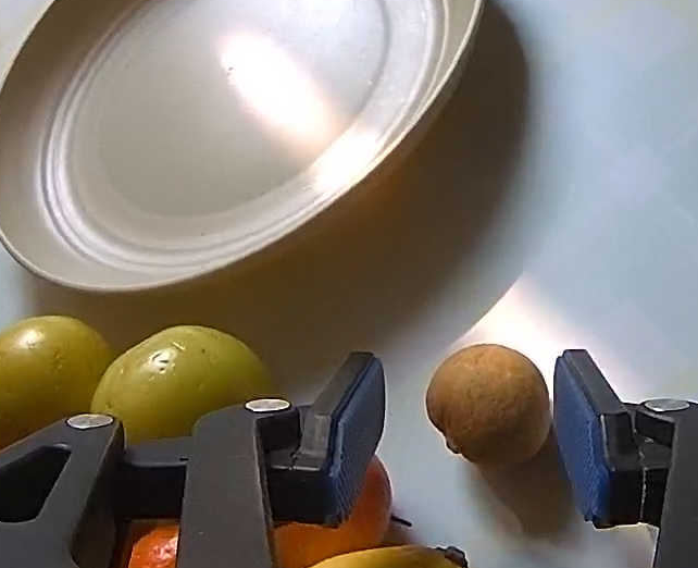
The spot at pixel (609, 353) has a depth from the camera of 7.5 in.
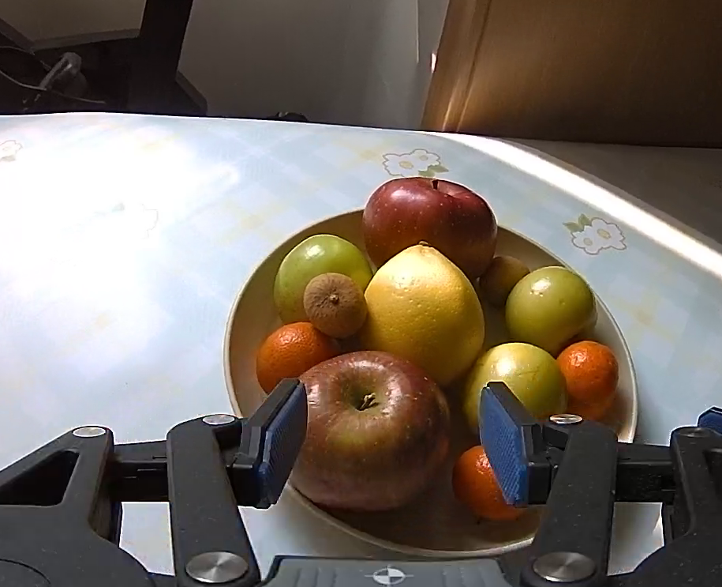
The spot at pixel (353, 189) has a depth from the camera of 14.7 in.
